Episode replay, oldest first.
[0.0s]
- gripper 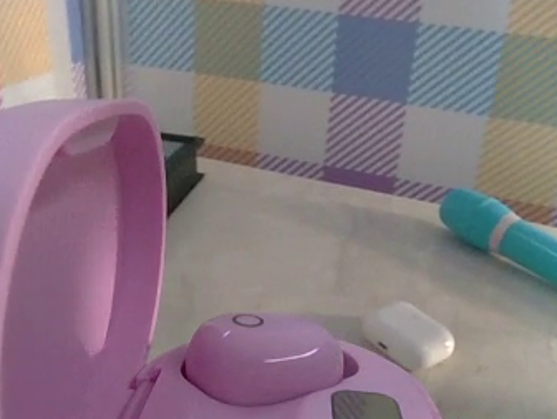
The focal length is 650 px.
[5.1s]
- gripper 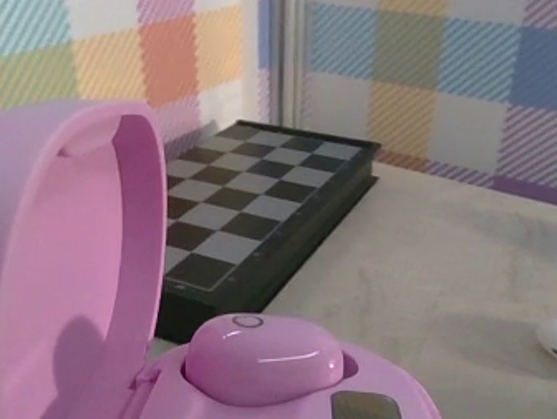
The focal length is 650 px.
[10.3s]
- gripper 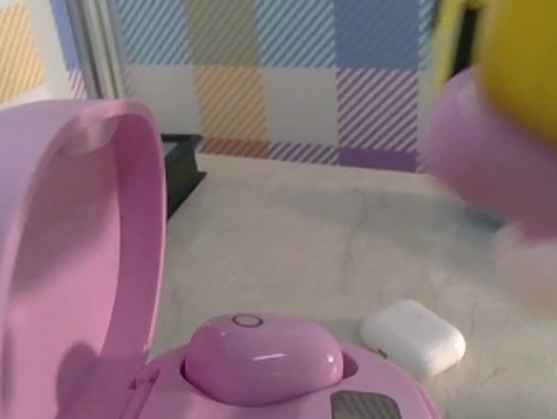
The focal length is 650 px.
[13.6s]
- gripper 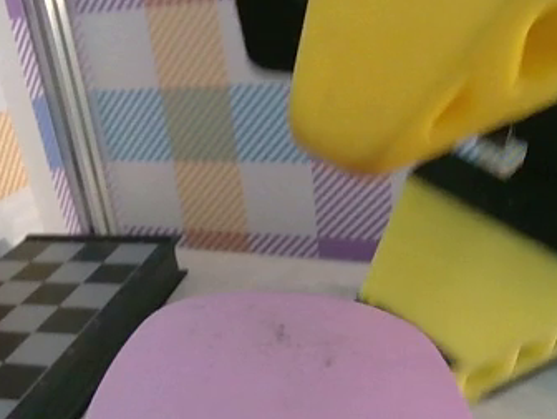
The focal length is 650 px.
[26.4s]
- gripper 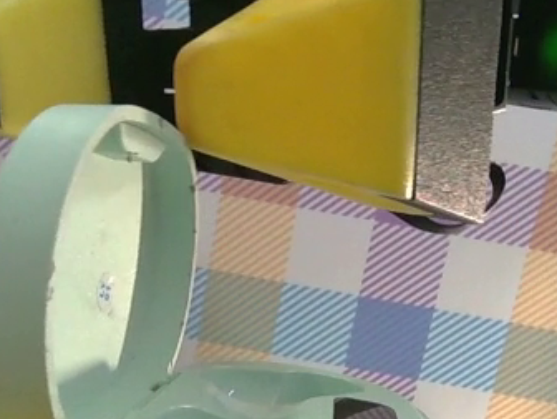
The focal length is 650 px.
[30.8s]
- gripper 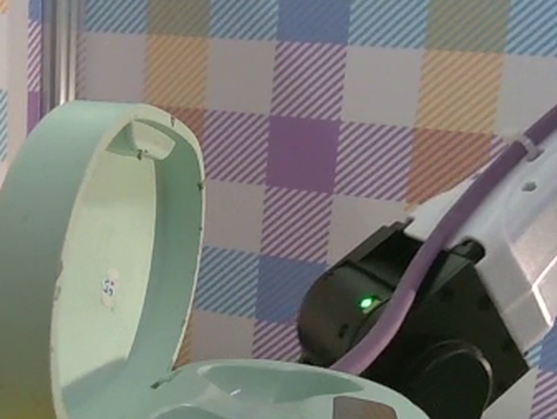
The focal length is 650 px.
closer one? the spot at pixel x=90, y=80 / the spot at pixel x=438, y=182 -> spot at pixel x=438, y=182
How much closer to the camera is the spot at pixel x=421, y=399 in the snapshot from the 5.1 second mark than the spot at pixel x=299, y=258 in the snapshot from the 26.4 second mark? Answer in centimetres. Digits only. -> 65.5
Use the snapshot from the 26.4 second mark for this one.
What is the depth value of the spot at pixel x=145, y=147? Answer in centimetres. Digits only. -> 9.5
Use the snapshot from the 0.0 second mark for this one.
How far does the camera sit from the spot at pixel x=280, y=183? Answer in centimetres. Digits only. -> 69.7
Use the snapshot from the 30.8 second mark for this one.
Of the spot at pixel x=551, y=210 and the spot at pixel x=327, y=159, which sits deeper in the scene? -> spot at pixel x=327, y=159
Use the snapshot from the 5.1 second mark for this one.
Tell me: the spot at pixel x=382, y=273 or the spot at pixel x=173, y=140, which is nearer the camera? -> spot at pixel x=382, y=273
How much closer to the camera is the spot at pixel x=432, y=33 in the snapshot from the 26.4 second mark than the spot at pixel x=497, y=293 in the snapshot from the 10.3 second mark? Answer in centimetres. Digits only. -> 34.1
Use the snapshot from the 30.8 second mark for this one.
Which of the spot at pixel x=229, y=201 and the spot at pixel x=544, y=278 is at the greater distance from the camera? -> spot at pixel x=229, y=201
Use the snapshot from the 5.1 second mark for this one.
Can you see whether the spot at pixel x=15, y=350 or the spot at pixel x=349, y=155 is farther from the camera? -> spot at pixel x=349, y=155
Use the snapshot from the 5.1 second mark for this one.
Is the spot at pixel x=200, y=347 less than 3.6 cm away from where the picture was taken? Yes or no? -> No.
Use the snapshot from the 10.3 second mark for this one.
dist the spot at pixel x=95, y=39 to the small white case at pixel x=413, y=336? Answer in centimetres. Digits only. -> 56.4
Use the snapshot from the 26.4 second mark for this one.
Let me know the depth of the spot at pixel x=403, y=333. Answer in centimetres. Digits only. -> 74.7
